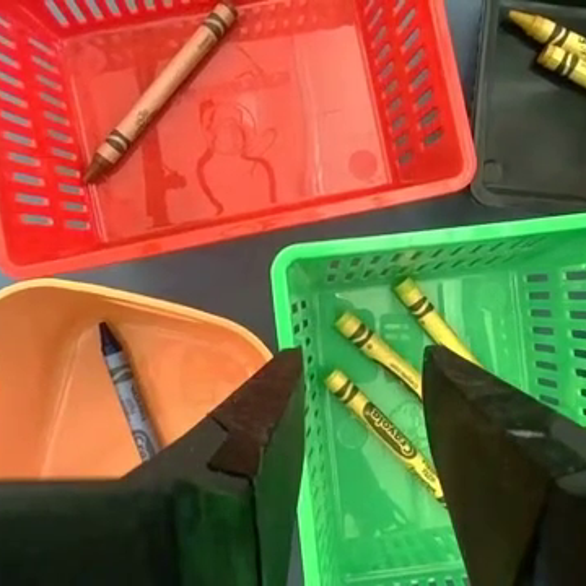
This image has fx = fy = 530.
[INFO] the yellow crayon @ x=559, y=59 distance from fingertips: 177 mm.
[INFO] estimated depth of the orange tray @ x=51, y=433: 210 mm.
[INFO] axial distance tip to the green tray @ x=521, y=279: 110 mm.
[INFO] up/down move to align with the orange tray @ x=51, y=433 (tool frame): Down: 72 mm.
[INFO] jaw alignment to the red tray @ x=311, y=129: Left: 11 mm; up: 41 mm.
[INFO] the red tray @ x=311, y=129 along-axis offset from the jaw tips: 131 mm.
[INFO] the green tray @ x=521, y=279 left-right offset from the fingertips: Right: 76 mm.
